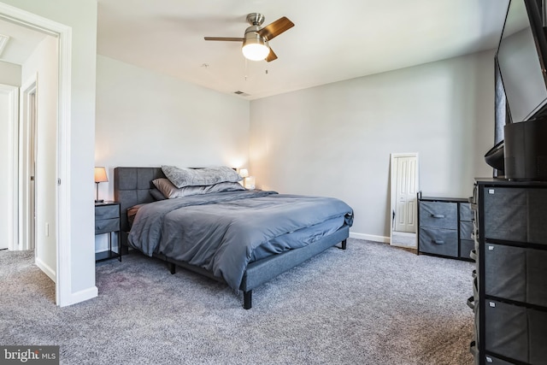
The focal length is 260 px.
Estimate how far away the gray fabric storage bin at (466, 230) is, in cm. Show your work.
Opposite edges: (466, 221), (466, 239)
Real size ≈ 22.5 cm
Size in pixels = 239 − 221 = 18 px
Distance = focal length × real size ÷ size in pixels = 260 × 22.5 ÷ 18 = 325.0 cm
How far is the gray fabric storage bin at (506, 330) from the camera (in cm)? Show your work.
Opposite edges: (507, 303), (507, 357)
Real size ≈ 22.6 cm
Size in pixels = 357 − 303 = 54 px
Distance = focal length × real size ÷ size in pixels = 260 × 22.6 ÷ 54 = 108.8 cm
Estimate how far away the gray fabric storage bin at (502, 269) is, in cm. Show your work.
Opposite edges: (505, 245), (505, 298)
Real size ≈ 22.2 cm
Size in pixels = 298 − 245 = 53 px
Distance = focal length × real size ÷ size in pixels = 260 × 22.2 ÷ 53 = 108.9 cm
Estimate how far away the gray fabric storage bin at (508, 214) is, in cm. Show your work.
Opposite edges: (505, 187), (505, 240)
Real size ≈ 22.2 cm
Size in pixels = 240 − 187 = 53 px
Distance = focal length × real size ÷ size in pixels = 260 × 22.2 ÷ 53 = 108.9 cm
